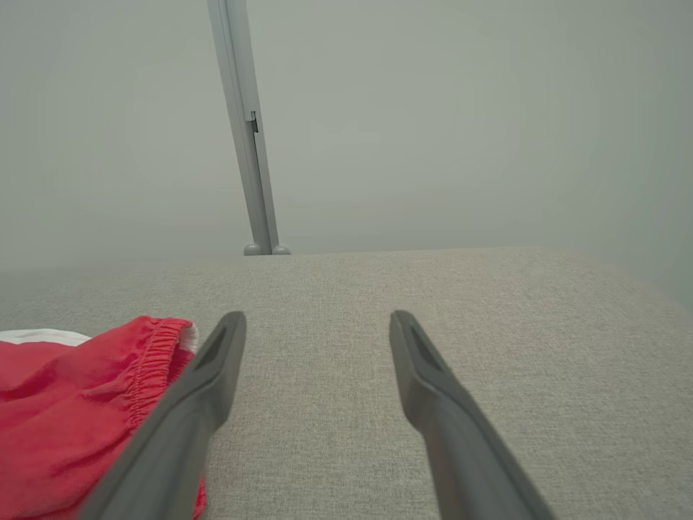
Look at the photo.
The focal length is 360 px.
Tell me the distance from the camera to pixel (64, 199). A rough figure will do. Answer: 71 cm
From where the camera stands, is pixel (619, 18) or pixel (16, 245) closer? Answer: Pixel (619, 18)
From this vantage point, how far off is pixel (615, 290)? A rough figure will do. Answer: 37 cm
